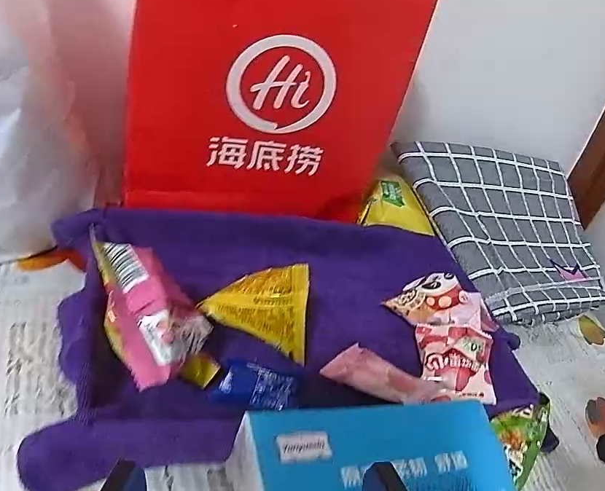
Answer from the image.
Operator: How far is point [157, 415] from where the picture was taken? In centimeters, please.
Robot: 21.8 cm
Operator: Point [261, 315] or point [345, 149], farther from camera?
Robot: Point [345, 149]
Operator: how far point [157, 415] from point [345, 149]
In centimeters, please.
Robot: 27.1 cm
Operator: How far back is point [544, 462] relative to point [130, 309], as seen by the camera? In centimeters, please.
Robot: 7.8 cm
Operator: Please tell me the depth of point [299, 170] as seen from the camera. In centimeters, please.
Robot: 38.9 cm
